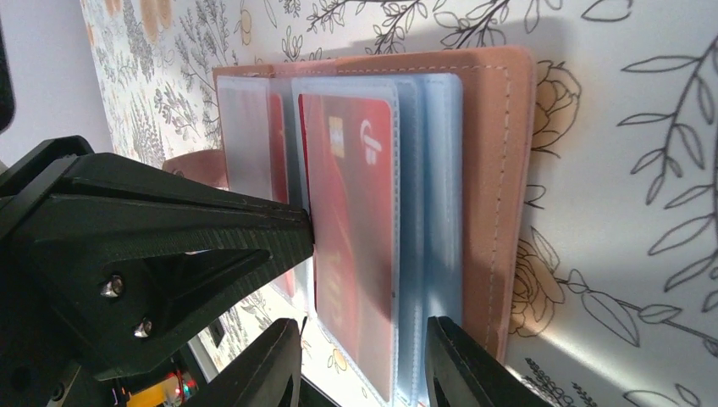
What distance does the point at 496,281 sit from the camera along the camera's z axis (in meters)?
0.081

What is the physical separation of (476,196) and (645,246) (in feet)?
0.101

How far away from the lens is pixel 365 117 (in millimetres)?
87

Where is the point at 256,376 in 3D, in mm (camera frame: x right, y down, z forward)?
(-18, 30, 64)

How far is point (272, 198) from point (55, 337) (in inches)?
3.17

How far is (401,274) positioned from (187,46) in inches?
7.82

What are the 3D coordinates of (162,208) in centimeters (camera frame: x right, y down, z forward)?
(-6.1, 0.0, 11.2)

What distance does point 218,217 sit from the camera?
4.57 inches

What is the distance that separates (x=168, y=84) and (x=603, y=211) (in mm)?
283

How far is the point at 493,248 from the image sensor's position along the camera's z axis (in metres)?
0.079

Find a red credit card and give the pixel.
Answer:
(356, 220)

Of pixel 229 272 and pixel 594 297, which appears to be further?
pixel 229 272

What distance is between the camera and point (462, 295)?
88mm

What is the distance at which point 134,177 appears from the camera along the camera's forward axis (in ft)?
0.397

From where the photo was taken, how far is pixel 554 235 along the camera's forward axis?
2.93 inches

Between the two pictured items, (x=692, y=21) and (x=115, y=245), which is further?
(x=115, y=245)

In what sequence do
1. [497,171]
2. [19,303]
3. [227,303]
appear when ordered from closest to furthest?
[497,171], [19,303], [227,303]

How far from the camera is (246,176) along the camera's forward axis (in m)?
0.162
